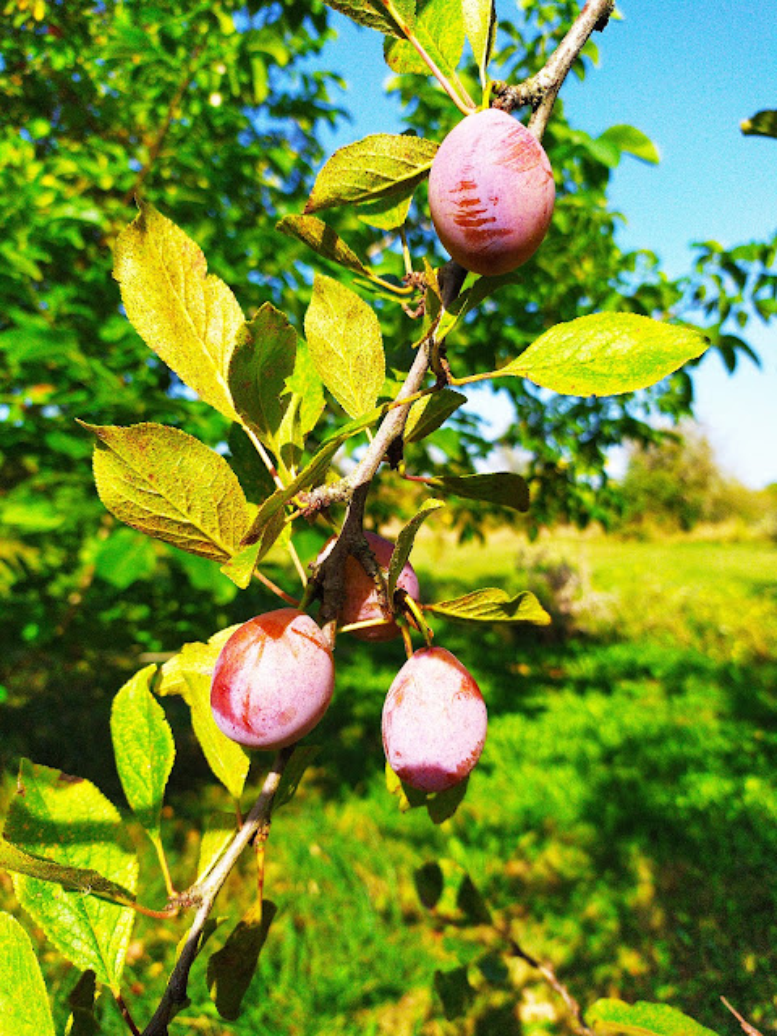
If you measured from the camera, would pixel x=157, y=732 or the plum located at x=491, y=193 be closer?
the plum located at x=491, y=193
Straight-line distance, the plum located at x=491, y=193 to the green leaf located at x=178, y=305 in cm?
8.4 centimeters
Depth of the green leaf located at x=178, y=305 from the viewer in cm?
22.1 centimeters
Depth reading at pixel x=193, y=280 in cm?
22.3 centimeters
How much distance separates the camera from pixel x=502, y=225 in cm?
22.6 centimeters
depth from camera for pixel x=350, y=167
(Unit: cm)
23.7 centimeters
